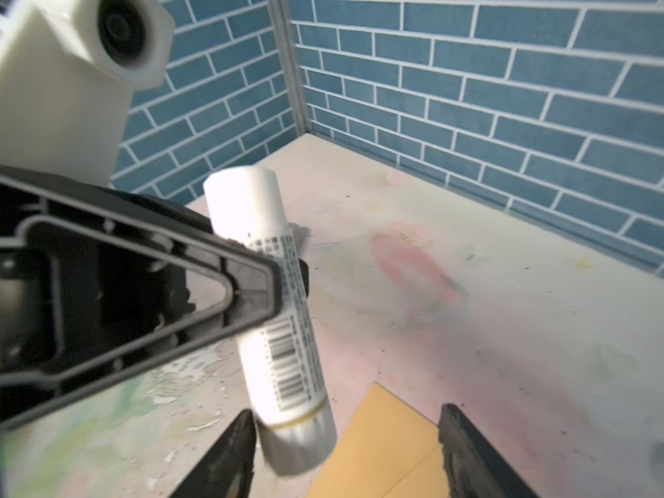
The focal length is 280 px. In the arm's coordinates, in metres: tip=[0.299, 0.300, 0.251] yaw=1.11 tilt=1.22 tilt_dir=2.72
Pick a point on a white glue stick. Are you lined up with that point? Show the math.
White glue stick: pixel (278, 351)
Spot straight below the gripper: (341, 421)
Offset right in the picture ~ -0.016 m
Offset up in the picture ~ 0.011 m
Picture right, in the arm's axes = (cos(yaw), sin(yaw)) = (cos(1.11), sin(1.11)) = (0.445, 0.896)
Picture up, in the arm's axes = (-sin(yaw), cos(yaw)) = (-0.896, 0.445)
Move = offset right * picture right + offset up * picture up = -0.016 * (0.445, 0.896) + 0.011 * (-0.896, 0.445) = (-0.017, -0.009) m
Goal = tip + move = (0.299, 0.300) + (-0.017, -0.009) = (0.282, 0.291) m
Length of the move = sqrt((-0.017)**2 + (-0.009)**2) = 0.019 m
Lined up (within 0.02 m)? 0.019 < 0.02, so yes
